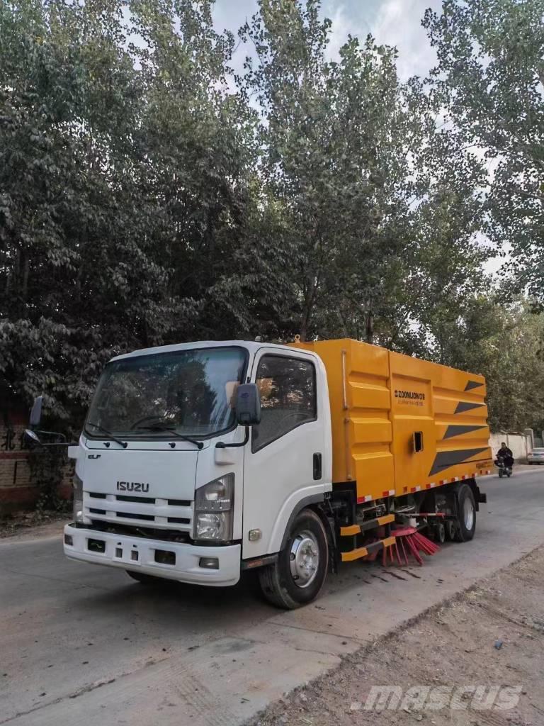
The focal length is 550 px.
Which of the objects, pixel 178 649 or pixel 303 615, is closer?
pixel 178 649

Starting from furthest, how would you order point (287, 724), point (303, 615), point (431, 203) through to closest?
point (431, 203) → point (303, 615) → point (287, 724)

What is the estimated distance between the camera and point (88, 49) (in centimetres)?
1051

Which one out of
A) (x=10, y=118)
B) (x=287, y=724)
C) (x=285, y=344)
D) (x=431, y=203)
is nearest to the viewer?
(x=287, y=724)

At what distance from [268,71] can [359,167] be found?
4.36 m

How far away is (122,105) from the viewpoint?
422 inches

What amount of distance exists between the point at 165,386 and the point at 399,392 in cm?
315

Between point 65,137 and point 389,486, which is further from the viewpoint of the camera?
point 65,137

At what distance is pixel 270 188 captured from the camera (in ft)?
44.9

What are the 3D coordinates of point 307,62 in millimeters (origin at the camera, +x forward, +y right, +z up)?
(14508, 928, 7962)

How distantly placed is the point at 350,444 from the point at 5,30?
9145 millimetres

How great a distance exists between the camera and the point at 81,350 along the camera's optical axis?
1023 centimetres

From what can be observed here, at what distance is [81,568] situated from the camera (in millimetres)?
6824

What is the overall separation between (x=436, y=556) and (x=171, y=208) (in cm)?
862

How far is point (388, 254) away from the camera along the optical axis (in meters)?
14.6

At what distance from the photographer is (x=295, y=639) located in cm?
427

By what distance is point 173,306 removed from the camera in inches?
438

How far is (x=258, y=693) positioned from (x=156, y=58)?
1451cm

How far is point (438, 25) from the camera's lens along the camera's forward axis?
16312 millimetres

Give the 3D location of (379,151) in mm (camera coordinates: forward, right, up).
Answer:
(14250, 2791, 5499)

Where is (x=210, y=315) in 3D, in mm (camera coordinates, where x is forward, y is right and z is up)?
(12688, -1419, 1107)

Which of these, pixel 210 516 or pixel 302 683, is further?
pixel 210 516

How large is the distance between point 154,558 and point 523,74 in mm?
16551
